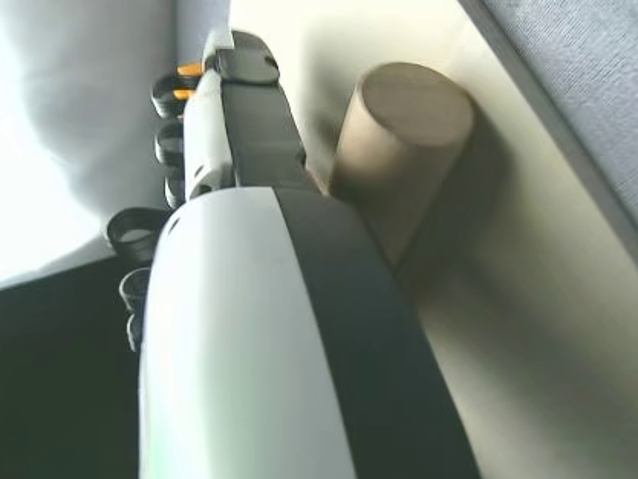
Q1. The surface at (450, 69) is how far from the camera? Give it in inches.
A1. 4.4 in

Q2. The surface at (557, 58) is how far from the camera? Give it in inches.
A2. 3.6 in

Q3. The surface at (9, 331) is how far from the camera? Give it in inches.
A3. 20.1 in

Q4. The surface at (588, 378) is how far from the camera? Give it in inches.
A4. 4.0 in

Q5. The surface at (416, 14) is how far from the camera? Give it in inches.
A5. 4.6 in

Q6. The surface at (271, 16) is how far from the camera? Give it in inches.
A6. 7.3 in

